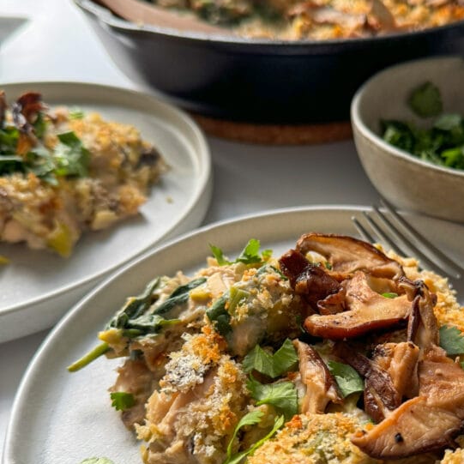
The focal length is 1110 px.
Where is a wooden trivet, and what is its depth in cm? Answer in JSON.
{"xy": [276, 132], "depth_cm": 54.1}
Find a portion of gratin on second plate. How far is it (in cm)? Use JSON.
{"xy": [348, 423], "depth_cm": 35.1}
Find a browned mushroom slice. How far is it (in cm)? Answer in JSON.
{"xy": [448, 407], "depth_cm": 35.3}
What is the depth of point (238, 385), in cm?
37.0
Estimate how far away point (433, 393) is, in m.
0.356
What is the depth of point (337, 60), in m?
0.492
